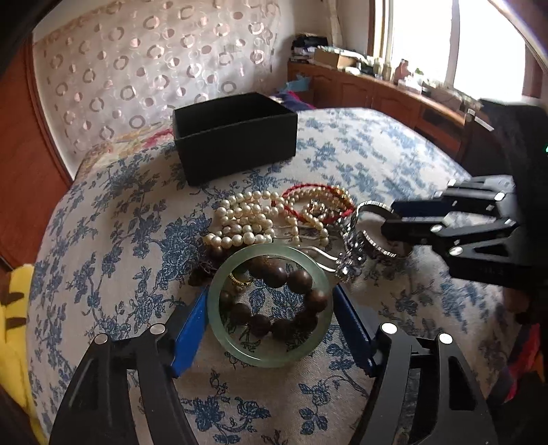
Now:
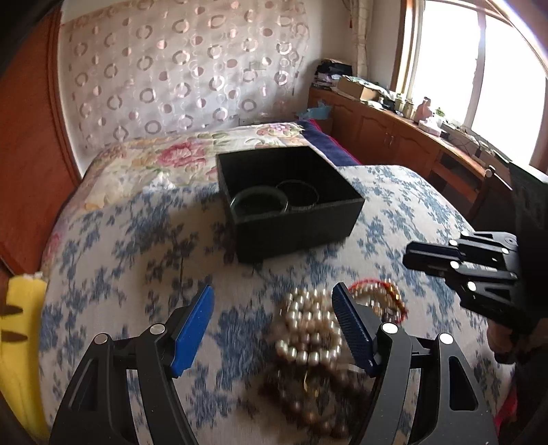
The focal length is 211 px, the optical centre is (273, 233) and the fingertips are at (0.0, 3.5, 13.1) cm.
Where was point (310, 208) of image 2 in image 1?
[242, 123]
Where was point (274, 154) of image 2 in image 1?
[224, 101]
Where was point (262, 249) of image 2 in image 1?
[205, 167]
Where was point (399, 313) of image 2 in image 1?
[346, 210]
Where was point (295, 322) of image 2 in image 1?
[226, 215]
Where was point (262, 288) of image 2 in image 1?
[206, 200]
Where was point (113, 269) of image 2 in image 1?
[91, 215]
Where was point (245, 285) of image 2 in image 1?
[191, 201]
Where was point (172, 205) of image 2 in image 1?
[142, 160]
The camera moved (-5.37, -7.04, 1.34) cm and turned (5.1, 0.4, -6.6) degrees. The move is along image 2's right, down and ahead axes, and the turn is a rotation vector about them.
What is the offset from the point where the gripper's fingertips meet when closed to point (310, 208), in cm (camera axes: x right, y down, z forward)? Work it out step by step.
Match in image 1: (242, 123)
Lens distortion: too large to triangulate
Depth by eye ≈ 17.3 cm
Right of the camera = (x − centre x) × depth ÷ focal length = (310 − 273) × 17.3 ÷ 211 = 3.0 cm
Down from the camera = (y − centre y) × depth ÷ focal length = (208 − 233) × 17.3 ÷ 211 = -2.0 cm
From the fingertips = (right, down, depth) − fingertips = (3.0, -2.0, 17.3) − (0.0, 3.5, 13.1) = (3.0, -5.5, 4.2) cm
Between the fingers? no
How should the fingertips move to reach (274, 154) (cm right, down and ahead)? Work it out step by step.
Match in image 1: (224, 101)
Lens distortion: too large to triangulate
Depth by eye ≈ 25.8 cm
Right of the camera ≈ 0.1 cm
Down from the camera ≈ -10.1 cm
From the fingertips = (right, down, depth) − fingertips = (0.1, -10.1, 25.8) − (0.0, 3.5, 13.1) = (0.1, -13.6, 12.7) cm
Between the fingers? no
